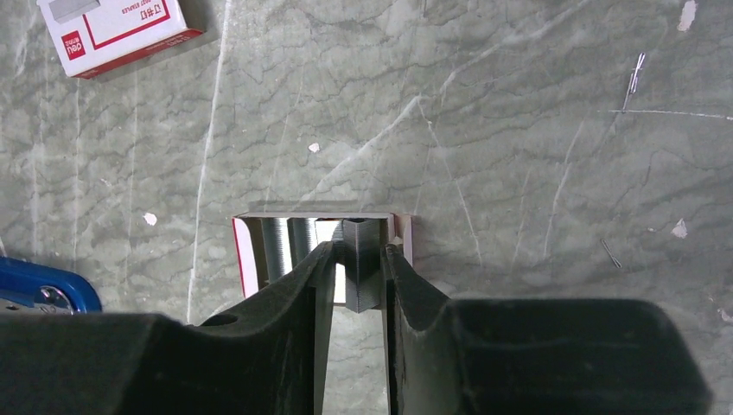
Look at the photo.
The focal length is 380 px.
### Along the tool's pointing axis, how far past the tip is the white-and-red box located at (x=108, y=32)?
Close to 7.1 cm.

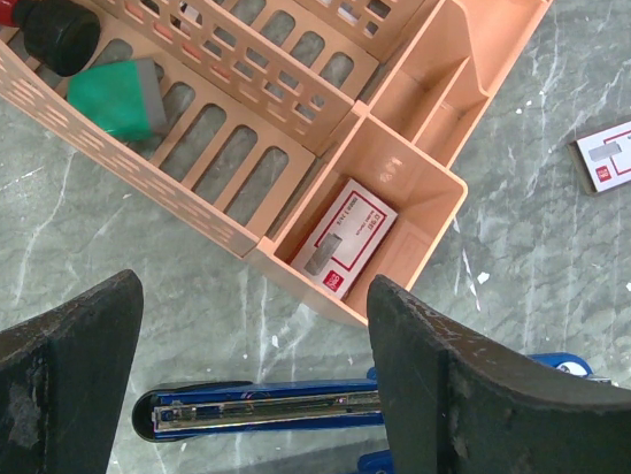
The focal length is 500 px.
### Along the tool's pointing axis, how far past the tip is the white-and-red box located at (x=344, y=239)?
Close to 10.1 cm.

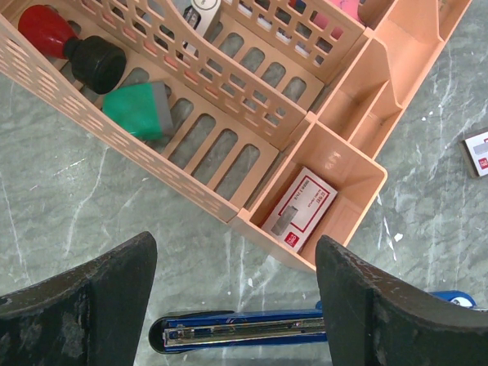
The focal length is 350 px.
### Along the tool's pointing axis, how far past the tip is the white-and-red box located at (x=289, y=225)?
Close to 9.0 cm.

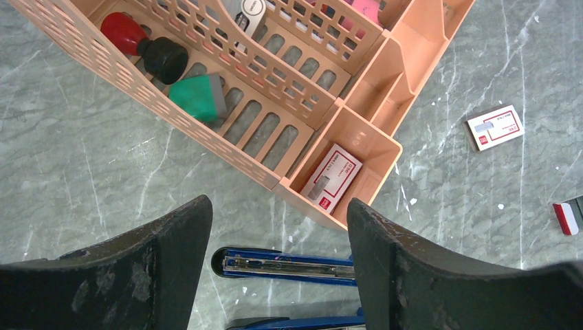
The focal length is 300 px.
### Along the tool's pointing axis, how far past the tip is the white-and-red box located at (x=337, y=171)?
Close to 11.1 cm.

